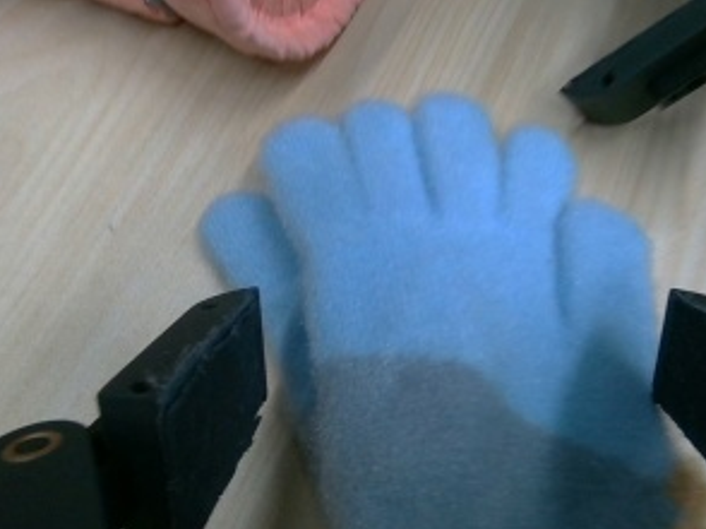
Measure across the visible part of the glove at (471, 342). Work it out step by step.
Actual size ≈ 7.2 cm
Opposite edges: (281, 363), (653, 323)
Apparent size = √((653 − 281)² + (363 − 323)²) = 374 px
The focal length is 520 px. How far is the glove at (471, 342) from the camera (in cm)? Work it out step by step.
Distance = focal length × actual size / apparent size = 520 × 7.2 / 374 = 10.0 cm
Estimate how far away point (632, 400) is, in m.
0.09
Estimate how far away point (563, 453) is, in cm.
8.6
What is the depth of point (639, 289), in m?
0.10
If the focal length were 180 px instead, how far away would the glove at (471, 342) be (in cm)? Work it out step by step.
Distance = focal length × actual size / apparent size = 180 × 7.2 / 374 = 3.5 cm
